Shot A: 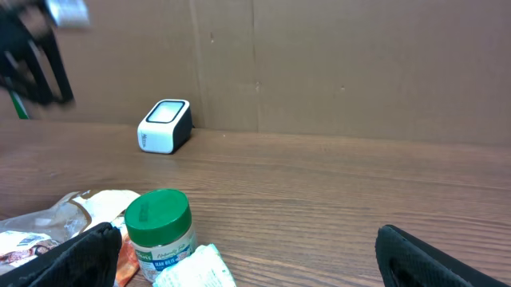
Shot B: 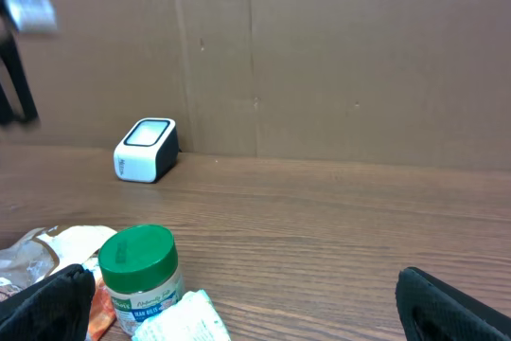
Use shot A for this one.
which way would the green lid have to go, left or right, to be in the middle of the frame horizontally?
Right.

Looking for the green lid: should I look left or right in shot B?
Left.

